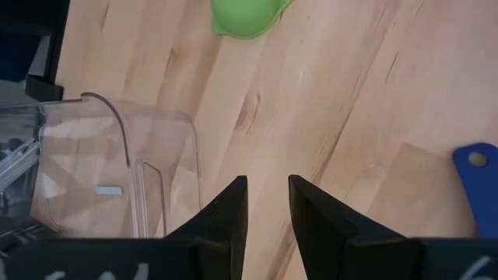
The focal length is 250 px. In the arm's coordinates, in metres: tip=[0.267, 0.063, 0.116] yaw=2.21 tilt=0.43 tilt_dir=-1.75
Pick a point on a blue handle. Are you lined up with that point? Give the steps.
Blue handle: at (476, 185)
Going straight down, the gripper lands at: (299, 154)
Gap right in the picture ~ 0.128 m
Gap up in the picture ~ -0.018 m
Picture right, in the arm's axes = (cos(yaw), sin(yaw)) = (cos(2.21), sin(2.21)) = (-0.597, 0.803)
Picture up, in the arm's axes = (-sin(yaw), cos(yaw)) = (-0.803, -0.597)
Move = gap right * picture right + gap up * picture up = 0.128 * (-0.597, 0.803) + (-0.018) * (-0.803, -0.597) = (-0.062, 0.114) m
Target = tip + move = (0.267, 0.063) + (-0.062, 0.114) = (0.205, 0.177) m
Distance to move = sqrt((-0.062)**2 + 0.114**2) = 0.130 m
Lined up (within 0.02 m)? 0.130 >= 0.02, so no
